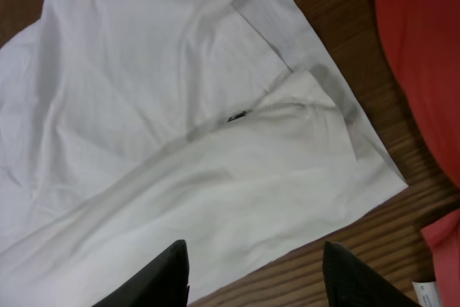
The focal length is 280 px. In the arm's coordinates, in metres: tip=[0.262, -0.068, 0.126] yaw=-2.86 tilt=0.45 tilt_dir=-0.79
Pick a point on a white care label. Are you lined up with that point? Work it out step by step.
White care label: pixel (427, 290)
Going straight down, the gripper lands at: (301, 189)
Gap right in the picture ~ 0.096 m
Gap up in the picture ~ -0.071 m
Picture right, in the arm's axes = (cos(yaw), sin(yaw)) = (cos(-2.86), sin(-2.86)) = (-0.961, -0.278)
Picture up, in the arm's axes = (-sin(yaw), cos(yaw)) = (0.278, -0.961)
Move = gap right * picture right + gap up * picture up = 0.096 * (-0.961, -0.278) + (-0.071) * (0.278, -0.961) = (-0.112, 0.042) m
New position = tip + move = (0.262, -0.068) + (-0.112, 0.042) = (0.150, -0.026) m
Distance to move = sqrt((-0.112)**2 + 0.042**2) = 0.120 m
Lined up (within 0.02 m)? 0.120 >= 0.02, so no
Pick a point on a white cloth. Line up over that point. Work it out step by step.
White cloth: pixel (125, 78)
Going straight down, the gripper lands at: (301, 189)
Gap right in the picture ~ -0.170 m
Gap up in the picture ~ 0.099 m
Picture right, in the arm's axes = (cos(yaw), sin(yaw)) = (cos(-2.86), sin(-2.86)) = (-0.961, -0.278)
Picture up, in the arm's axes = (-sin(yaw), cos(yaw)) = (0.278, -0.961)
Move = gap right * picture right + gap up * picture up = -0.170 * (-0.961, -0.278) + 0.099 * (0.278, -0.961) = (0.191, -0.048) m
New position = tip + move = (0.262, -0.068) + (0.191, -0.048) = (0.453, -0.116) m
Distance to move = sqrt(0.191**2 + (-0.048)**2) = 0.197 m
Lined up to begin with (within 0.02 m)? 0.197 >= 0.02, so no
